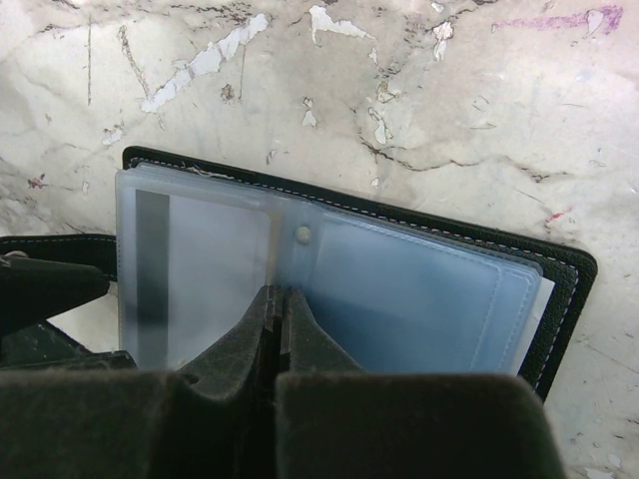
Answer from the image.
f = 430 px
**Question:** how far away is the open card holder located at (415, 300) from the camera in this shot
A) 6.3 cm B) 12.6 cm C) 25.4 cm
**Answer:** B

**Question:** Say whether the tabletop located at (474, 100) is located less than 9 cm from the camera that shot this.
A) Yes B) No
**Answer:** B

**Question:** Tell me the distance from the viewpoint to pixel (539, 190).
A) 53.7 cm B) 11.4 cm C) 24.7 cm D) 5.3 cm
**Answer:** B

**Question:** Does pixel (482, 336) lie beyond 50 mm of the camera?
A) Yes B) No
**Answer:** A

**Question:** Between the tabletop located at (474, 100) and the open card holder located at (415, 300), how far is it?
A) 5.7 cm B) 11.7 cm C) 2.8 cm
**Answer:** A

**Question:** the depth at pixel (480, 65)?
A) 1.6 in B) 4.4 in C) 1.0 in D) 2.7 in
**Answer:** B

